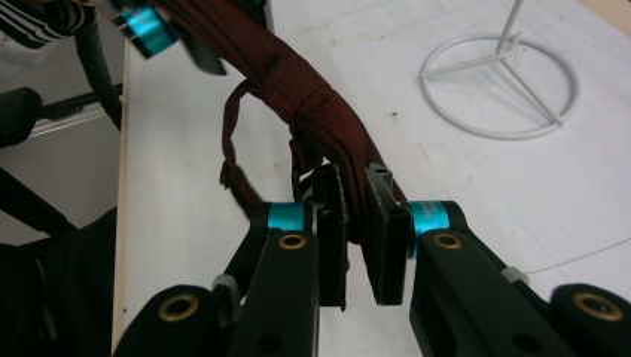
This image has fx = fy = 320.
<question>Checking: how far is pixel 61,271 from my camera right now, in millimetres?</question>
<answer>386</answer>
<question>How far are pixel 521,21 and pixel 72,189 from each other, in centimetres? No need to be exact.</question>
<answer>127</answer>
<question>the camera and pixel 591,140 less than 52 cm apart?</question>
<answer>Yes.</answer>
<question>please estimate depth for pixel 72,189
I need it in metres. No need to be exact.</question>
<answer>1.07</answer>
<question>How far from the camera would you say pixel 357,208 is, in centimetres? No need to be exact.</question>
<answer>9</answer>
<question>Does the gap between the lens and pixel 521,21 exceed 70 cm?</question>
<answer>No.</answer>
